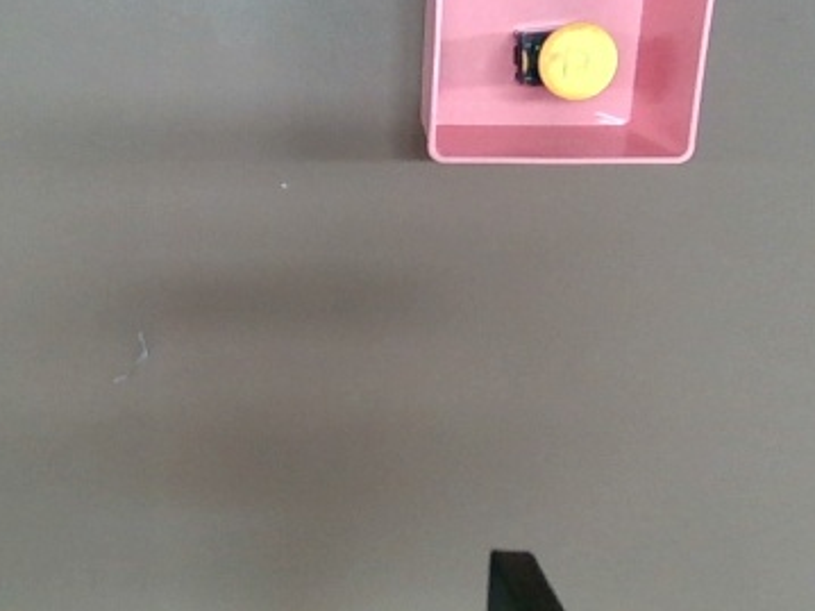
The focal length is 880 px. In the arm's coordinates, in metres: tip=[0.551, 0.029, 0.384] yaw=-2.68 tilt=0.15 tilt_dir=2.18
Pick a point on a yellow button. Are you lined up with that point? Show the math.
Yellow button: at (580, 55)
Going straight down, the gripper lands at: (256, 183)
Gap right in the image ≈ 0.168 m
Gap up in the image ≈ 0.079 m
Image right, in the arm's axes = (cos(yaw), sin(yaw)) = (cos(-2.68), sin(-2.68)) = (-0.895, -0.445)
Image up, in the arm's axes = (-sin(yaw), cos(yaw)) = (0.445, -0.895)
Move = gap right × image right + gap up × image up = 0.168 × (-0.895, -0.445) + 0.079 × (0.445, -0.895) = (-0.115, -0.145) m
Target = tip + move = (0.551, 0.029) + (-0.115, -0.145) = (0.436, -0.116) m
Distance to move = √((-0.115)² + (-0.145)²) = 0.185 m
Lined up (within 0.02 m)? 0.185 ≥ 0.02, so no
